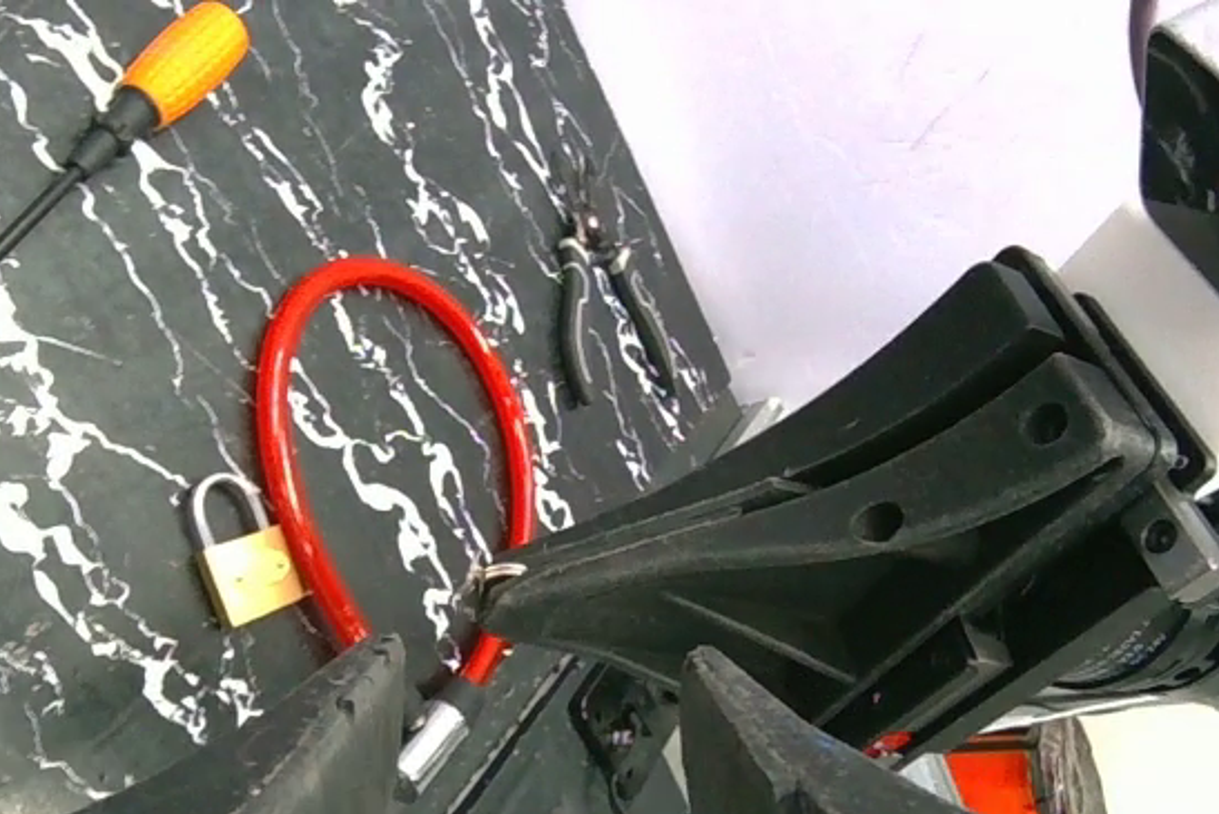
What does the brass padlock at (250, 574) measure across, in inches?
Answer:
1.3 in.
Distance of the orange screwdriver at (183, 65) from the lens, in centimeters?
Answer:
37.2 cm.
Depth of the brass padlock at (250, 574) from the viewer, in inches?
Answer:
14.5 in.
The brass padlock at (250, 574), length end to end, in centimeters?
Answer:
5.8 cm.
